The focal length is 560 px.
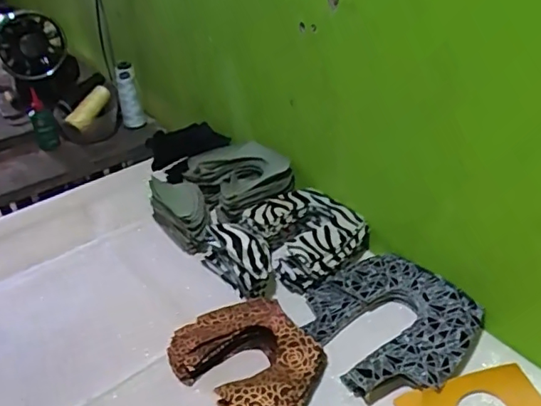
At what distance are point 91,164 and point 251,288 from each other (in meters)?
0.57

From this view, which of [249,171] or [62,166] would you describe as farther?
[62,166]

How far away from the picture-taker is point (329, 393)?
2.031ft

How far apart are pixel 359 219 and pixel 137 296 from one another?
1.075 ft

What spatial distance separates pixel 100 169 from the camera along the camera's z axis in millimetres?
1122

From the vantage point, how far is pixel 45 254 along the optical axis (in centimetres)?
87.4

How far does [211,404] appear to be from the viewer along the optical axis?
0.60 meters

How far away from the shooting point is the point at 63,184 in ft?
3.44

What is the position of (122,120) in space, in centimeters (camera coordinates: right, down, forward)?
(-32.1, -17.8, 121.3)

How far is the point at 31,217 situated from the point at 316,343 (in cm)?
55.3

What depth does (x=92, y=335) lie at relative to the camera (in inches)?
28.33

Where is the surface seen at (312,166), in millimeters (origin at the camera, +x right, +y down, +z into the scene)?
(66, -57, 878)

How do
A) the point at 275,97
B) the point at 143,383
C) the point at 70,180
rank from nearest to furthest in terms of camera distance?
the point at 143,383 < the point at 70,180 < the point at 275,97

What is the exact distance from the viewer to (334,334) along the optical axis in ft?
2.25

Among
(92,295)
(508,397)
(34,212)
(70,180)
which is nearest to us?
(508,397)

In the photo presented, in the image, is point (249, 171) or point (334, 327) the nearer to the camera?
point (334, 327)

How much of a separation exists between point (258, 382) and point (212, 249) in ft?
0.78

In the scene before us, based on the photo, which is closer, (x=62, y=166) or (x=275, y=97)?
(x=62, y=166)

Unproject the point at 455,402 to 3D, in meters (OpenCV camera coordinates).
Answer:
(0.195, 0.210, 0.590)

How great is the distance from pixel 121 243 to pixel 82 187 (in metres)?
0.19

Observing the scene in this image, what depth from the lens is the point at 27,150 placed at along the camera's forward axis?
113.3 centimetres

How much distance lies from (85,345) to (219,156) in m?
0.38

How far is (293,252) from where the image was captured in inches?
29.22
